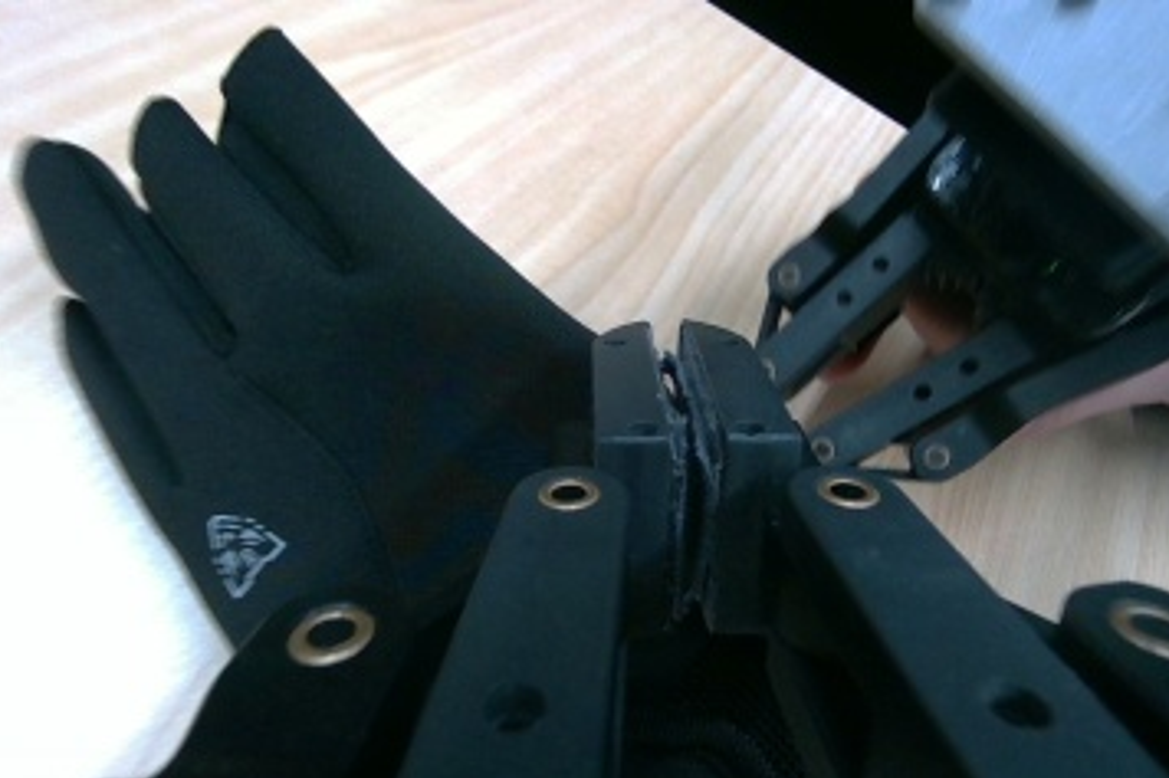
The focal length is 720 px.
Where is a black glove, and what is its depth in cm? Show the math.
Location: (330, 369)
Edge pixels: (111, 442), (490, 252)
Apparent size = sqrt((490 - 111)^2 + (442 - 252)^2) = 424 px
Physical size ≈ 10.1 cm
Distance from the camera = focal length * physical size / apparent size = 720 * 10.1 / 424 = 17.2 cm
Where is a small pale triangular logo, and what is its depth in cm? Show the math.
Location: (244, 546)
Edge pixels: (207, 526), (260, 571)
Apparent size = sqrt((260 - 207)^2 + (571 - 526)^2) = 70 px
Physical size ≈ 1.5 cm
Distance from the camera = focal length * physical size / apparent size = 720 * 1.5 / 70 = 15.4 cm
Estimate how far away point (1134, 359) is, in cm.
13.0
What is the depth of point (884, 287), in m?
0.153
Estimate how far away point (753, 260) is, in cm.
24.8
